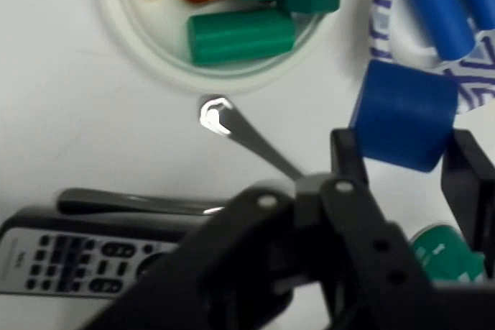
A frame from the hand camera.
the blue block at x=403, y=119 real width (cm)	3.0
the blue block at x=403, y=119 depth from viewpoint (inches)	6.5
